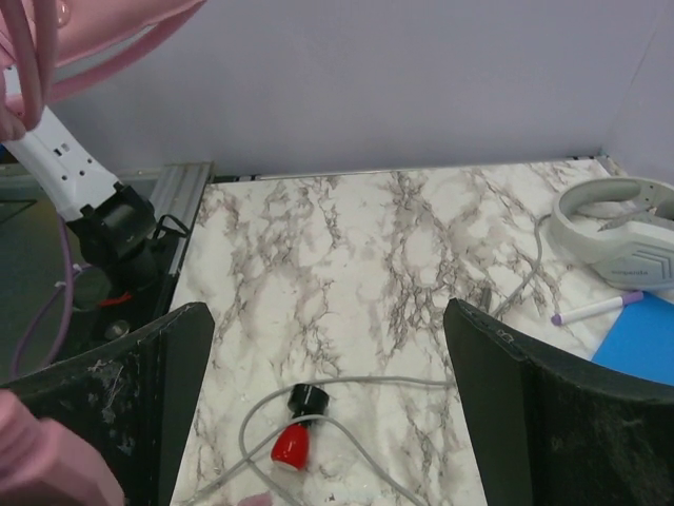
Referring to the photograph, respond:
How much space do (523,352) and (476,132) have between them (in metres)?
0.738

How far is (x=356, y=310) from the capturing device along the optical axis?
1.752 feet

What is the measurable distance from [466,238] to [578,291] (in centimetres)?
16.5

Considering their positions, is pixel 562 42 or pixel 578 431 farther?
pixel 562 42

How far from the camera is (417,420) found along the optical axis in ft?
1.419

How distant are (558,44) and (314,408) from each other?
0.658 metres

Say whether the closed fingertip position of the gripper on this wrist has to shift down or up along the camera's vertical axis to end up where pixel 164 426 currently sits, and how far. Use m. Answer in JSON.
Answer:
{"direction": "down", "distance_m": 0.027}

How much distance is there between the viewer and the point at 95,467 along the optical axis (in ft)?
0.267

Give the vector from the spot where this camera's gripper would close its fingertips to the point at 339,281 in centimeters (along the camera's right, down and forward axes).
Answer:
(0.5, 1.6, 42.1)

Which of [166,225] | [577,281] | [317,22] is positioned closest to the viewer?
[577,281]

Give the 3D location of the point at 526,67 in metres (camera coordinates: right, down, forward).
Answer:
(0.306, -0.309, 0.672)

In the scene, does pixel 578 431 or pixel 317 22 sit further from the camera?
pixel 317 22

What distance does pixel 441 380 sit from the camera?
1.518 ft

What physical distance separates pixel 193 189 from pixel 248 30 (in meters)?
0.280

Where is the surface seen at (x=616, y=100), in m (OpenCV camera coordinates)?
(0.488, -0.274, 0.719)

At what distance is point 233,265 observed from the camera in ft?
1.975

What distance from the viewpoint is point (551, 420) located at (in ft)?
0.239

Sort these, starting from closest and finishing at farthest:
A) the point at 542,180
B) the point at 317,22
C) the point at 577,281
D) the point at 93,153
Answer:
the point at 577,281 → the point at 317,22 → the point at 542,180 → the point at 93,153

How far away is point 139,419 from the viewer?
0.099 m

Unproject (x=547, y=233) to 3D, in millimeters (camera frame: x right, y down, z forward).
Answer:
(310, -34, 614)

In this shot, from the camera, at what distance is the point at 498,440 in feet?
0.322

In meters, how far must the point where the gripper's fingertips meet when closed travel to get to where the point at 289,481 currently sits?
0.321

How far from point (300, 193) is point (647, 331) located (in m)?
0.526

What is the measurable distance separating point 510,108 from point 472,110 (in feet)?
0.220

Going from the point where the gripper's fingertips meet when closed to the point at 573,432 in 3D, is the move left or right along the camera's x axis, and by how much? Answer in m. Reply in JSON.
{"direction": "right", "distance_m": 0.044}

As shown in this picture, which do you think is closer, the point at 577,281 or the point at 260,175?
the point at 577,281

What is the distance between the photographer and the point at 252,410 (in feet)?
1.467
